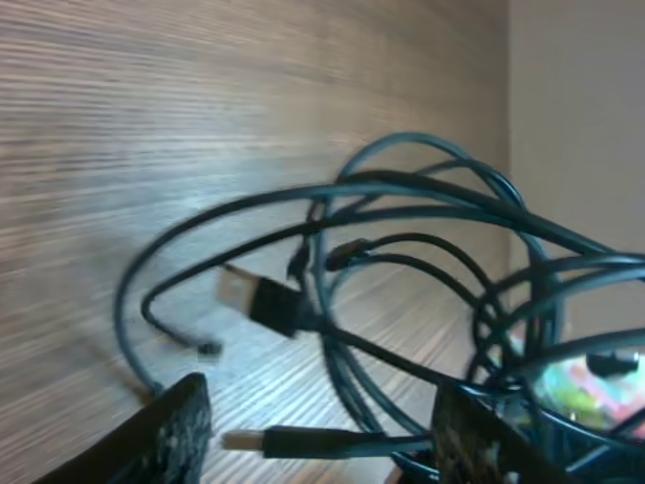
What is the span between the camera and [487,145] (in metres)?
0.660

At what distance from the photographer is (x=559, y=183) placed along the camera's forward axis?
2.491 feet

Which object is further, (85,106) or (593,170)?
(593,170)

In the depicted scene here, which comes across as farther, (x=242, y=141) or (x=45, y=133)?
(x=242, y=141)

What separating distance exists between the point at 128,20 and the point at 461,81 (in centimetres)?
46.0

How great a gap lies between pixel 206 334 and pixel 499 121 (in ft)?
2.107

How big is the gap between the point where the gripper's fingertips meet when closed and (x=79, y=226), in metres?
0.138

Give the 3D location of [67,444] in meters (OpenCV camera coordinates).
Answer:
(-0.106, 0.084, 0.181)

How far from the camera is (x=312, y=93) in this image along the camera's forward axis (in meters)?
0.304

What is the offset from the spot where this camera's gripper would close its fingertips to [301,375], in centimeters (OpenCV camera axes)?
(-1.5, 6.1, 21.5)

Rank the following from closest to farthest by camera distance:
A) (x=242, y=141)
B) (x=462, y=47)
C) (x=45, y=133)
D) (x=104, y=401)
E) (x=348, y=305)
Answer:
1. (x=45, y=133)
2. (x=104, y=401)
3. (x=242, y=141)
4. (x=348, y=305)
5. (x=462, y=47)

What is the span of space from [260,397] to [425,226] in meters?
0.279

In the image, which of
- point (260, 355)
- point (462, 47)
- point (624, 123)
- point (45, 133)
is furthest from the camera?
point (624, 123)

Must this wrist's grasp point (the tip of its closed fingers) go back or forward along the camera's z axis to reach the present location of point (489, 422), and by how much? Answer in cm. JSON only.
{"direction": "back", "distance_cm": 2.4}

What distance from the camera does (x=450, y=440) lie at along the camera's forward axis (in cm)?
8.2

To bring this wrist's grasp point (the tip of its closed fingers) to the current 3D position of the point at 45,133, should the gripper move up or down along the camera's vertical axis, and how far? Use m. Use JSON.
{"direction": "up", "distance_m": 0.076}

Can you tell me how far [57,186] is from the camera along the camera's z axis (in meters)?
0.173

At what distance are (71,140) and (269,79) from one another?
129 mm

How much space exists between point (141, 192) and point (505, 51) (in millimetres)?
723

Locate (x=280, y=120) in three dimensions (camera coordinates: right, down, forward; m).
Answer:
(-0.027, -0.077, 0.278)

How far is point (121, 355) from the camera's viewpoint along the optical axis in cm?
19.8

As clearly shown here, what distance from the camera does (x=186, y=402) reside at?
7.9cm

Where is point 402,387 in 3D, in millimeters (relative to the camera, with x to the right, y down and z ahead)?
(83, 152, 453)

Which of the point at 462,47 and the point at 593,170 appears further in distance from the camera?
the point at 593,170

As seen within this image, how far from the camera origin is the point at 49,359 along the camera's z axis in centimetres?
17.4

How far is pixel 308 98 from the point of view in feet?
0.986

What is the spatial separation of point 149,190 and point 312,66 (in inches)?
6.15
